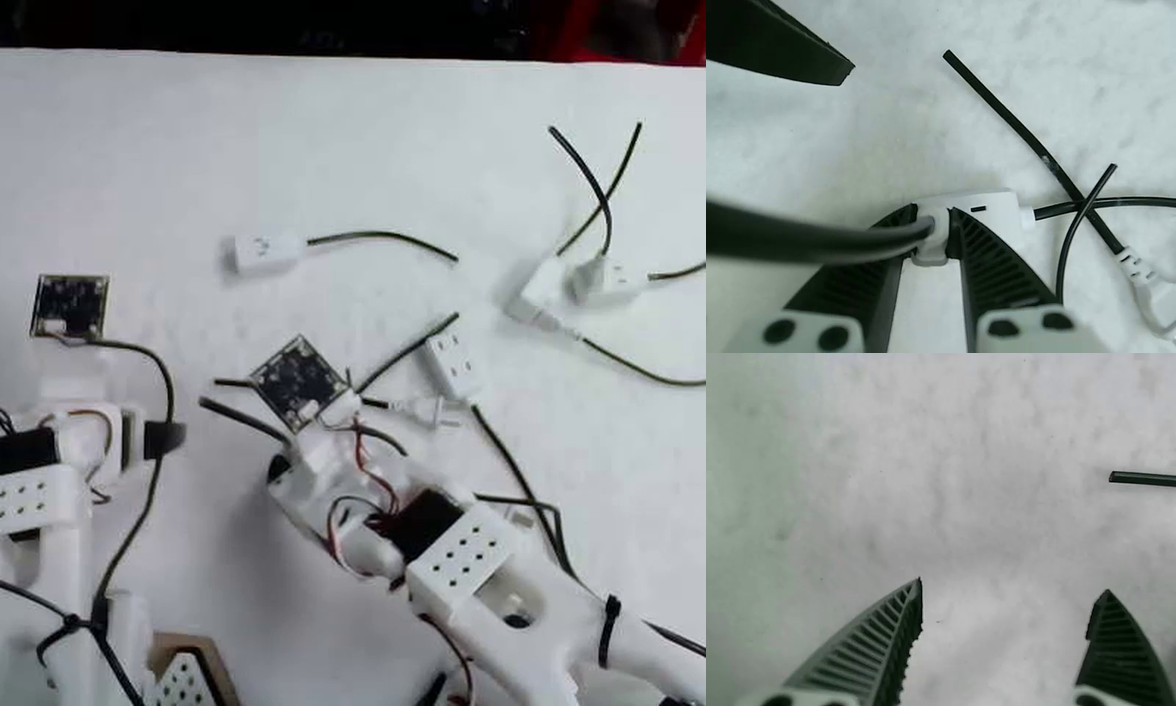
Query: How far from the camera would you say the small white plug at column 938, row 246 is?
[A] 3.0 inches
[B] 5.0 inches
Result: B
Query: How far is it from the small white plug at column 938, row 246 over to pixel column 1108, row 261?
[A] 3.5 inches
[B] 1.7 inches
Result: A
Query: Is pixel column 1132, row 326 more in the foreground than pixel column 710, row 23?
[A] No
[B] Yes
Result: A
